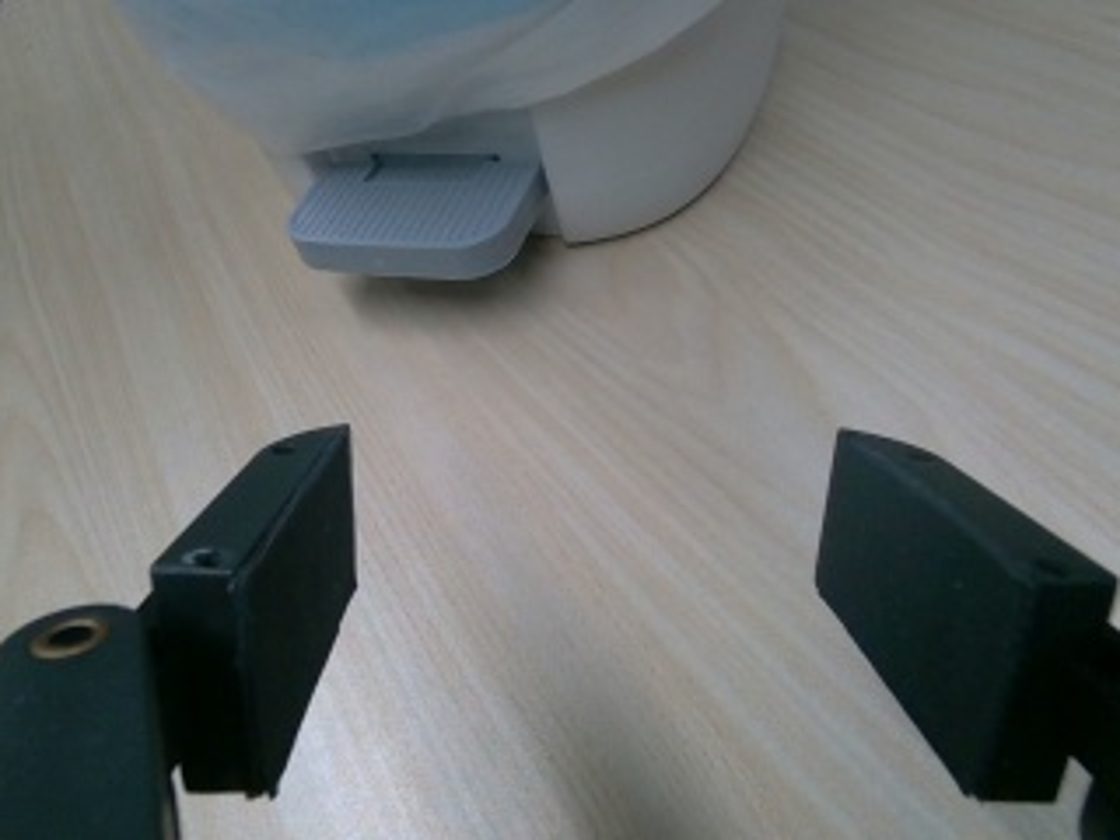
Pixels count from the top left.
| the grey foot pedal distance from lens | 19.9 cm |
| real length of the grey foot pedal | 6.8 cm |
